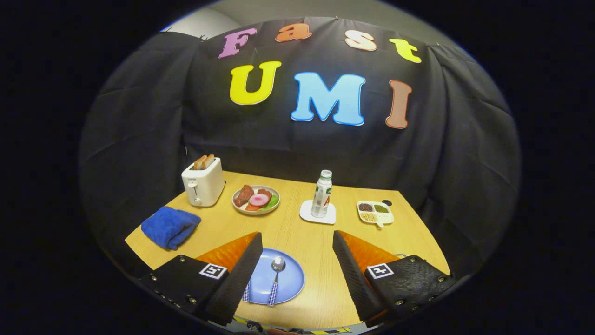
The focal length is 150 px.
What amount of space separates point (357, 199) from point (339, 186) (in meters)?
0.163

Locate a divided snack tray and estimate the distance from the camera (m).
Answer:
(376, 212), 0.575 m

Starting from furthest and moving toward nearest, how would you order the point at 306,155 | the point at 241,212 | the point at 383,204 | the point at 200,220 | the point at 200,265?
the point at 306,155
the point at 383,204
the point at 241,212
the point at 200,220
the point at 200,265

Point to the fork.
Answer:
(246,293)

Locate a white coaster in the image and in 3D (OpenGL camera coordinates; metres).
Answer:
(307, 213), at (0.020, -0.178, -0.571)

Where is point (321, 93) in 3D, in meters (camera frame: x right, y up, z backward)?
(0.094, 0.442, -0.634)

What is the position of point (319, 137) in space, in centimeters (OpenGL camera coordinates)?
(8.8, 20.7, -73.0)

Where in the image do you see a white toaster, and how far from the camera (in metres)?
(202, 184), 0.491 metres

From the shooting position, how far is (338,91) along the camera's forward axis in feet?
2.024

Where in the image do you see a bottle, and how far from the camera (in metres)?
[321, 194], 0.514 metres

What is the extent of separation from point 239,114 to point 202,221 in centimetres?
64.0

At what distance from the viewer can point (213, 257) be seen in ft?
0.269

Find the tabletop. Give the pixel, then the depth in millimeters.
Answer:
(302,242), 431 millimeters

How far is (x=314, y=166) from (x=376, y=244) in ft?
1.745

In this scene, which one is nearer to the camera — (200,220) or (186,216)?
(186,216)

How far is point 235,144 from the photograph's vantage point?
0.811 metres

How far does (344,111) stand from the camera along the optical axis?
654 millimetres

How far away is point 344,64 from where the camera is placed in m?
0.549

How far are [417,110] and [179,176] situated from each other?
1.641 m

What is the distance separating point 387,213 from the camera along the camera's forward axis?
1.872ft

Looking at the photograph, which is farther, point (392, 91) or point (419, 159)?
point (419, 159)

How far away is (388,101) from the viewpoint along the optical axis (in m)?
0.595

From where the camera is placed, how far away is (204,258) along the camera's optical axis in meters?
0.076
